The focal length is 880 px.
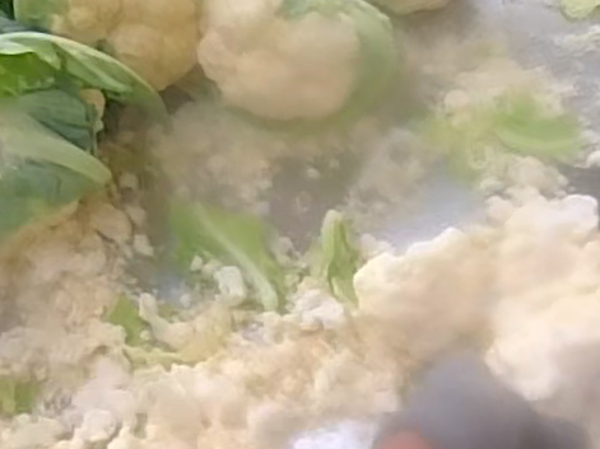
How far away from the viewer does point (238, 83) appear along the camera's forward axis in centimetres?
67.0

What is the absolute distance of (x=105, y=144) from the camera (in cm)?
68.0

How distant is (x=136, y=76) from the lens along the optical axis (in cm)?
66.8

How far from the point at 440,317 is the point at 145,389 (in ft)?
0.613

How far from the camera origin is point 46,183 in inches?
23.14

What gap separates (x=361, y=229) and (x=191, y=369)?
0.597 feet

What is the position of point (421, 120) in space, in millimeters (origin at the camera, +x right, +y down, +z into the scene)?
(104, -90, 751)

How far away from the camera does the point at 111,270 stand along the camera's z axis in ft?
2.098

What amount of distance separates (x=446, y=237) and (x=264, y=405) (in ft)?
0.499

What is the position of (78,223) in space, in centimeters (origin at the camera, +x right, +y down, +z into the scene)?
(-16.5, -0.2, 66.4)

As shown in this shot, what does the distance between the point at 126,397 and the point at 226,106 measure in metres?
0.253

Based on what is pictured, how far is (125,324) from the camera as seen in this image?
606 millimetres

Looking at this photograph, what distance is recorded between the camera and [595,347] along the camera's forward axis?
502 mm

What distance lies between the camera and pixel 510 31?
0.811m

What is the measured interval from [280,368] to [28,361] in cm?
16.4

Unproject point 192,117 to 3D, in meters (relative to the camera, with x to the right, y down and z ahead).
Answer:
(-0.085, -0.087, 0.702)

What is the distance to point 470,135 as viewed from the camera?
2.382 ft
